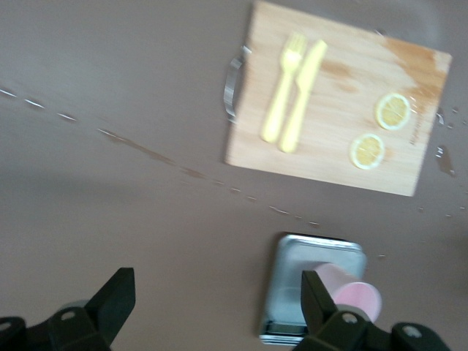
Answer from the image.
Would you say the end effector should go up or down, in its camera view, to point directly at the pink cup seen at (345, 288)? down
How far in front of the tool tip does the pink cup seen at (345, 288) sit along the gripper's axis, ignoring sideways offset? No need to be exact. 203 mm
Should the hand be moved left or right to match up with the pink cup seen at (345, 288)? right
